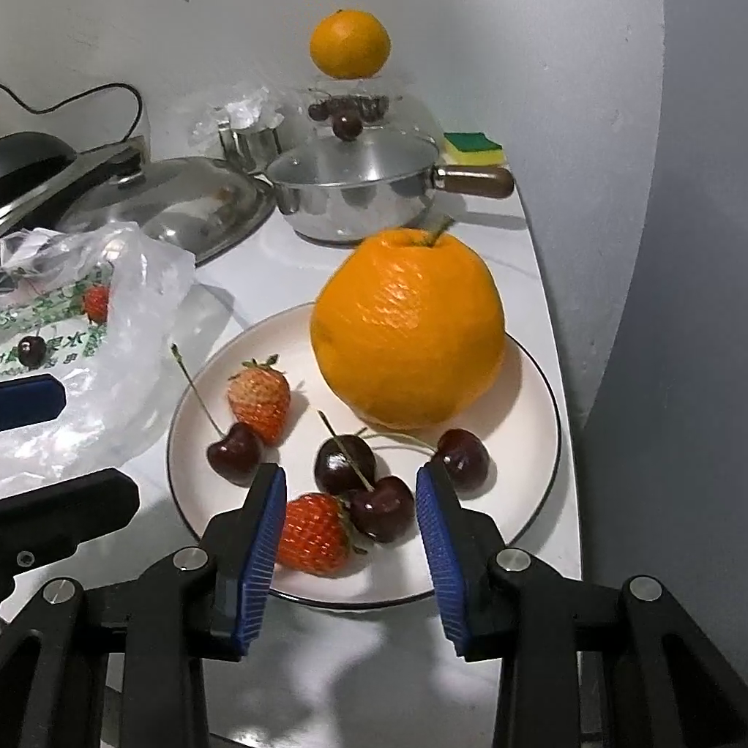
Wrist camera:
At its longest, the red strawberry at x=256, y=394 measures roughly 4.5 cm.
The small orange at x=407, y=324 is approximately 8.4 cm in width.
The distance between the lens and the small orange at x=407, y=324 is 17.5 cm.
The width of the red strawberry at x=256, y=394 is 3.1 cm.
